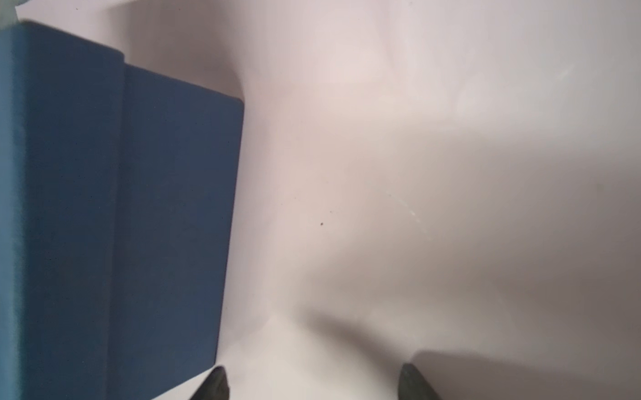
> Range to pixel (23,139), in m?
0.08 m
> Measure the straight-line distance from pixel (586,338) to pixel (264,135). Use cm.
11 cm
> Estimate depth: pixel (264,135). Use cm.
12 cm
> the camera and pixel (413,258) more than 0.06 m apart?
yes
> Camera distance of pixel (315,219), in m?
0.11 m
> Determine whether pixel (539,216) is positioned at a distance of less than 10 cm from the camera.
yes
